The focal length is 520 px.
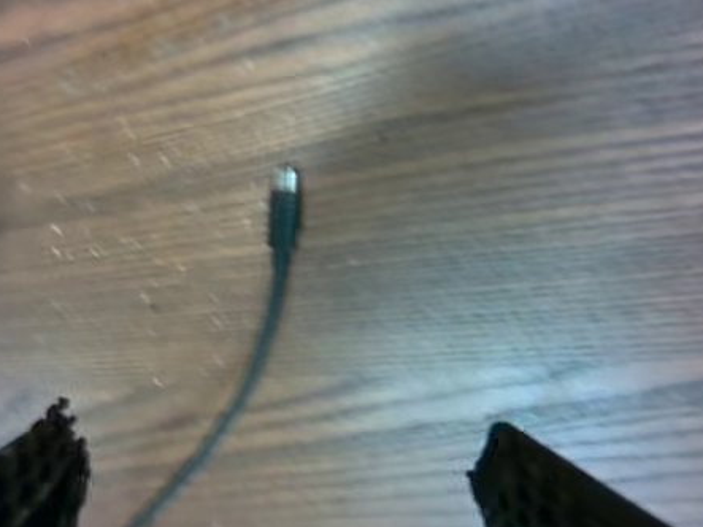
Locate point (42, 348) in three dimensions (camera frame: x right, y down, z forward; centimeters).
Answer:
(-15.1, 4.2, 23.5)

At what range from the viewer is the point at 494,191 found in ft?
0.548

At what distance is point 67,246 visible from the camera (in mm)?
209

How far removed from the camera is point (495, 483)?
0.304ft

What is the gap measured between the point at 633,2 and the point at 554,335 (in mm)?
100

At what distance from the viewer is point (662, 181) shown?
157 mm

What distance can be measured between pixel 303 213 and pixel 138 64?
79 mm

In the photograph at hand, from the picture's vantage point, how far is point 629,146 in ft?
0.510

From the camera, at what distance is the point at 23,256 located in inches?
8.54

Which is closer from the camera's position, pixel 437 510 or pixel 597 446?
pixel 597 446

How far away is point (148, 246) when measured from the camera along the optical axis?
0.660 feet

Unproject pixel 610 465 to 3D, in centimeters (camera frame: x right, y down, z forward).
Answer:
(9.0, 7.1, 19.3)

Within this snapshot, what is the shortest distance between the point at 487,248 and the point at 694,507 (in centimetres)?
11.6

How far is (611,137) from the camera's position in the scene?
15.5 centimetres

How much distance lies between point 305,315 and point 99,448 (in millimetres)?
144

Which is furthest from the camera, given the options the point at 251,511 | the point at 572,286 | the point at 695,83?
the point at 251,511

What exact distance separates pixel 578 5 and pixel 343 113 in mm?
71

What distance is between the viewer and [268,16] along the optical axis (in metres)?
0.161

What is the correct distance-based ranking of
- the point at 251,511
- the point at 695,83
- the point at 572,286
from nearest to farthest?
the point at 695,83, the point at 572,286, the point at 251,511

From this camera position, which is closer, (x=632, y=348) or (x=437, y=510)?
(x=632, y=348)

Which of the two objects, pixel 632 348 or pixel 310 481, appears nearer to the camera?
pixel 632 348

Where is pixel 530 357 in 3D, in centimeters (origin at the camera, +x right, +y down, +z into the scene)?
(6.0, 3.2, 18.5)

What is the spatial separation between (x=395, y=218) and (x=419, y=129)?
0.030 metres
